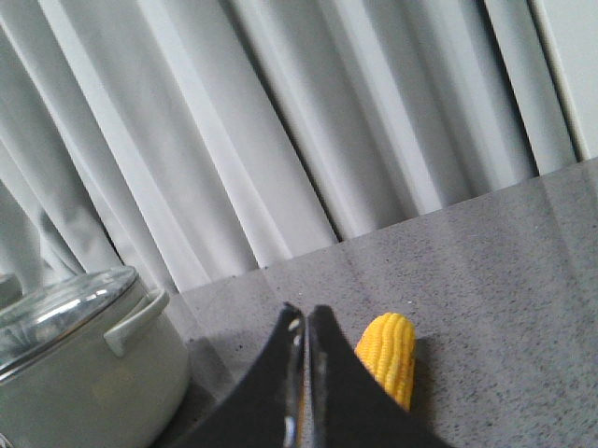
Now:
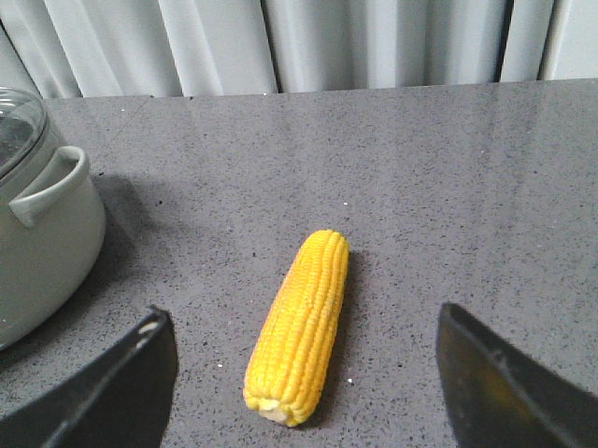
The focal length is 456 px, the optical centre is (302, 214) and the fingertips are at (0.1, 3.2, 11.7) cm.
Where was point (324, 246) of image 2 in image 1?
[383, 324]
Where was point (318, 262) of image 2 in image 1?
[378, 336]
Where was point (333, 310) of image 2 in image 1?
[400, 375]
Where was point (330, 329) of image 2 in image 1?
[399, 392]
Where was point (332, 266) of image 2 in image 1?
[393, 338]
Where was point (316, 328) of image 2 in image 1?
[383, 390]
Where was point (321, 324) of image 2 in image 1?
[388, 386]
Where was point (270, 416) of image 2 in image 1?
out of view
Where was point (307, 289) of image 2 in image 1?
[369, 358]
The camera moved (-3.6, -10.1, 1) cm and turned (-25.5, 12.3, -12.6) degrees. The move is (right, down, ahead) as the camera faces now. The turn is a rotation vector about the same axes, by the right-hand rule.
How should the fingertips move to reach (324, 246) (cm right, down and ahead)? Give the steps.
In image 1: (383, 324)
Lens distortion: small
Without the rotation = (383, 324) rotated by (25.5, -12.3, 12.6) degrees = (280, 122)
Parallax in y = 122 − 246 = -124 px
Pixels from centre = 122 − 214 = -92 px
Depth = (focal length × move down − pixels from centre × move ahead) / parallax = (456 × (-10.1) − (-92) × 1) / (-124) = (-4605.6 − (-92)) / (-124) = -4513.6 / (-124) = 36.4 cm
Right of the camera = (x − centre x) × depth / focal length = (324 − 302) × 36.4 / 456 = 1.8 cm
Down from the camera = (y − centre y) × depth / focal length = (246 − 214) × 36.4 / 456 = 2.6 cm
Offset = (right, down, depth) − fingertips = (1.8, 2.6, 36.4) − (0.1, 3.2, 11.7) = (1.7, -0.6, 24.7) cm
Between the fingers? no
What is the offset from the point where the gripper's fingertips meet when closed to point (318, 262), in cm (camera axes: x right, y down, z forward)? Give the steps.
In image 1: (378, 336)
Lens distortion: small
Without the rotation = (378, 336) rotated by (25.5, -12.3, 12.6) degrees = (273, 132)
Parallax in y = 132 − 262 = -130 px
Pixels from centre = 132 − 214 = -82 px
Depth = (focal length × move down − pixels from centre × move ahead) / parallax = (456 × (-10.1) − (-82) × 1) / (-130) = (-4605.6 − (-82)) / (-130) = -4523.6 / (-130) = 34.8 cm
Right of the camera = (x − centre x) × depth / focal length = (318 − 302) × 34.8 / 456 = 1.2 cm
Down from the camera = (y − centre y) × depth / focal length = (262 − 214) × 34.8 / 456 = 3.7 cm
Offset = (right, down, depth) − fingertips = (1.2, 3.7, 34.8) − (0.1, 3.2, 11.7) = (1.1, 0.5, 23.1) cm
Between the fingers? no
